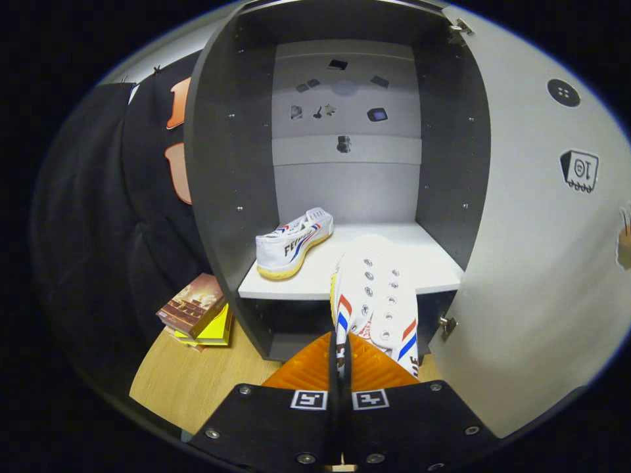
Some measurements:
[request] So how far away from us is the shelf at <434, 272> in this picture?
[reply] 29.6 cm.
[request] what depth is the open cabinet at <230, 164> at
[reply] 28.7 cm.
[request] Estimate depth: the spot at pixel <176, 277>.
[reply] 84.6 cm.
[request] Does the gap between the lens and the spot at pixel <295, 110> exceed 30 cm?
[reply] Yes.
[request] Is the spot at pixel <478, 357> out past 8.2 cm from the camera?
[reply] Yes.
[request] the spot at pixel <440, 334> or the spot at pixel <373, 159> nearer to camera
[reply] The spot at pixel <440, 334>.
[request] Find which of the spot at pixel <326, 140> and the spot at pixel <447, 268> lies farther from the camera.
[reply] The spot at pixel <326, 140>.
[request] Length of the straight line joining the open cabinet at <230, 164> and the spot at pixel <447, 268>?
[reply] 38.8 cm.
